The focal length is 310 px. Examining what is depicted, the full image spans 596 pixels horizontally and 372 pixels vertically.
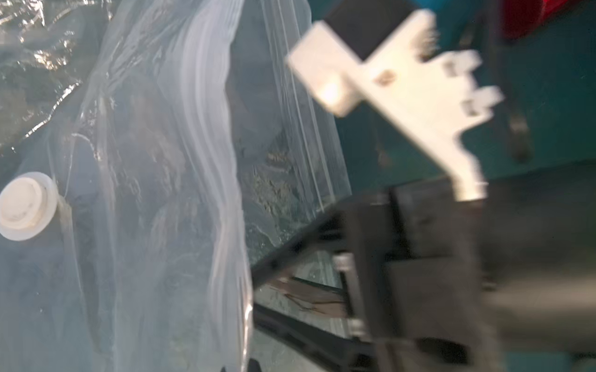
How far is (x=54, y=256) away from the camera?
0.213 meters

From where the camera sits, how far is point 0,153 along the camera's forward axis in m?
0.216

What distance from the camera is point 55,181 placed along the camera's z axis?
21.8cm

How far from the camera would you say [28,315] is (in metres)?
0.207

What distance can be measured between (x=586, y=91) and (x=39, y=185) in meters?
0.460

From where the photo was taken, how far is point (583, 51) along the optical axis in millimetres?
324

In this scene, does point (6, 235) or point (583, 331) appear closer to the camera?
point (583, 331)

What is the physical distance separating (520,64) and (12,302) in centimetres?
46.0

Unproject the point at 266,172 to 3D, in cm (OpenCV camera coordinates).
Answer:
(-2.7, -1.0, 25.3)

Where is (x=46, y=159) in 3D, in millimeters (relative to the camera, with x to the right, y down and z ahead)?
(-203, -20, 220)

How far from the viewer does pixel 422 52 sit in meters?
0.120

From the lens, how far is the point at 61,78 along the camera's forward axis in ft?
0.764

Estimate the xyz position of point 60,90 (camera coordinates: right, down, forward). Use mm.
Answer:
(-201, -76, 231)

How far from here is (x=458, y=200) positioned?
103 mm

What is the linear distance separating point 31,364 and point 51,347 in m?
0.018

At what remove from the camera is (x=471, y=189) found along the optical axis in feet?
0.354

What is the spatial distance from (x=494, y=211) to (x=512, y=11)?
0.259 m

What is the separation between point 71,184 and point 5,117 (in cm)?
8.5

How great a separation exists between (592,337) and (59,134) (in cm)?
30.9

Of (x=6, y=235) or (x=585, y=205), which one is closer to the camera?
(x=585, y=205)
